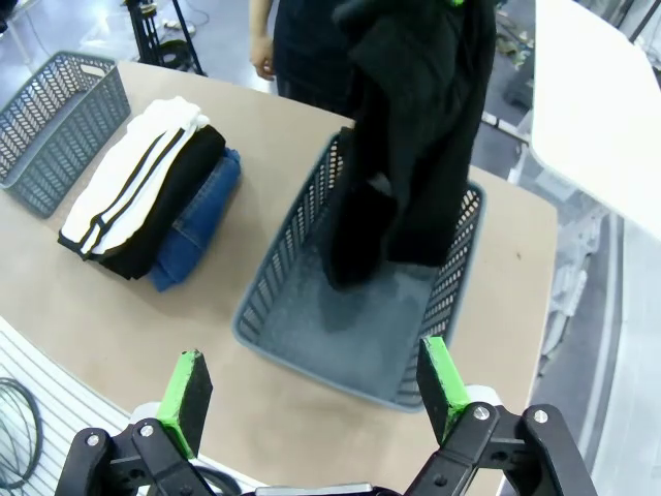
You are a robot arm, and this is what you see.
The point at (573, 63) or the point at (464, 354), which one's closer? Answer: The point at (464, 354).
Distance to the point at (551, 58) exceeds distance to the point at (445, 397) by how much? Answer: 75.2 cm.
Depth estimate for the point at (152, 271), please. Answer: 48.3 cm.
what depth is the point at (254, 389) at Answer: 46.9 cm.
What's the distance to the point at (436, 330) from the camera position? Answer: 43.2 cm.
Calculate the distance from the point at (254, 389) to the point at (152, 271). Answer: 21.4 cm.
